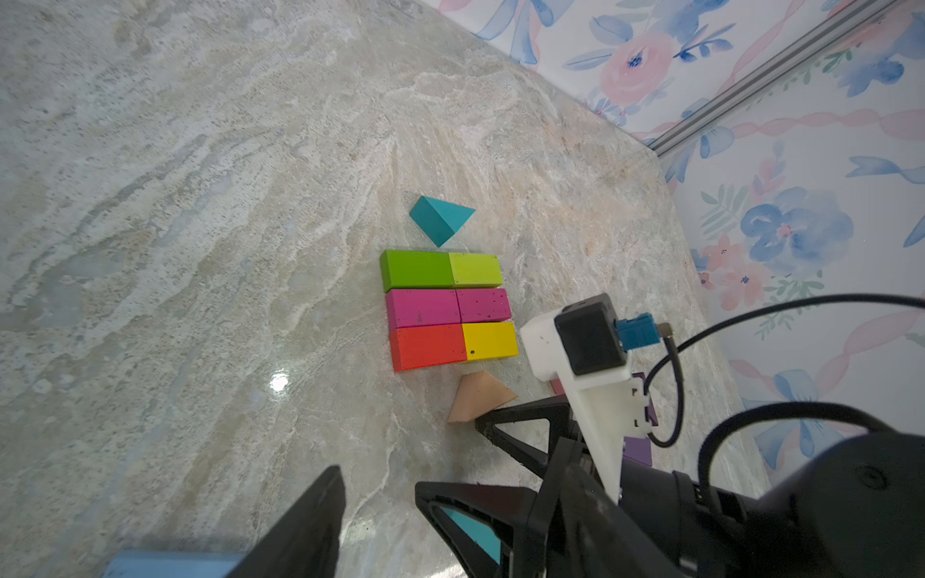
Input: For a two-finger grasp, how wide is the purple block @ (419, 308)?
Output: It measures about 0.028 m.
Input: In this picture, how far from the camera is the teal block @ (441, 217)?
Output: Its depth is about 0.282 m.
